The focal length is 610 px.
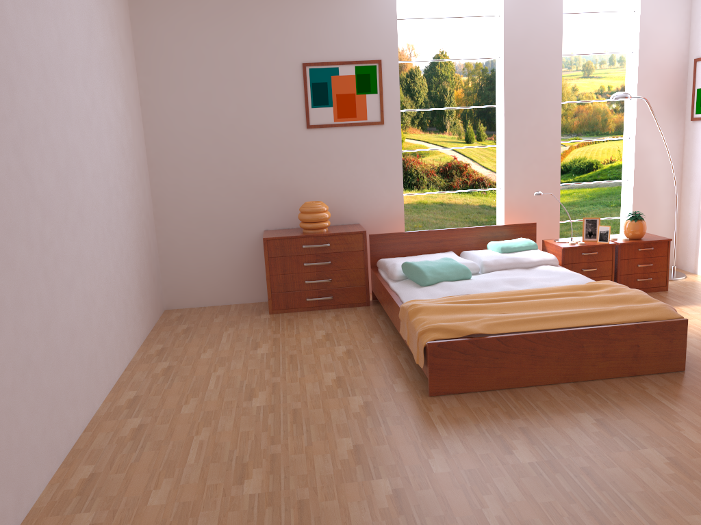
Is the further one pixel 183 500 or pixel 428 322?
pixel 428 322

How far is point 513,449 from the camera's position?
260cm

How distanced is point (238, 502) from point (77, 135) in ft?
6.94

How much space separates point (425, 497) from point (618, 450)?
887mm

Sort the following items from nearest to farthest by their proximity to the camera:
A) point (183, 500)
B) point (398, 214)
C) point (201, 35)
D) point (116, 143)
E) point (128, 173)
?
point (183, 500) < point (116, 143) < point (128, 173) < point (201, 35) < point (398, 214)

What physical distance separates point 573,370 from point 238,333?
2321 mm

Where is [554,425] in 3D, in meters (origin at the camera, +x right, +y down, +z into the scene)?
(0.94, 0.75, 2.79)

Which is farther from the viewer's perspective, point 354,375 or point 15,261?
point 354,375

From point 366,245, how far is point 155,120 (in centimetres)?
196

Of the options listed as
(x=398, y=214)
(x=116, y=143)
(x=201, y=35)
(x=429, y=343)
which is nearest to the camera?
(x=429, y=343)

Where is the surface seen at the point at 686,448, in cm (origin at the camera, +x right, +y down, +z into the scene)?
(140, 78, 253)

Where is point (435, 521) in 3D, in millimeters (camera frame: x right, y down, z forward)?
(299, 919, 2147)

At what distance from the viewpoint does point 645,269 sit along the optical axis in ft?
15.9

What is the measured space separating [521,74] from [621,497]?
3813mm

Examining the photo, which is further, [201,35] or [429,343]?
[201,35]

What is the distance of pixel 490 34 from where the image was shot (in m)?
7.01

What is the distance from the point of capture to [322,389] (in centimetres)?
333

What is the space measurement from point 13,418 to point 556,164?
4537 millimetres

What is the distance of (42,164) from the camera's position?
2.74 m

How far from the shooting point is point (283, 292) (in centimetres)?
482

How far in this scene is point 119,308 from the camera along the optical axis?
3.79m

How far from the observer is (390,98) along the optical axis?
5027 millimetres

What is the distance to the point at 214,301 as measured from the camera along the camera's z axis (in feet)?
17.0
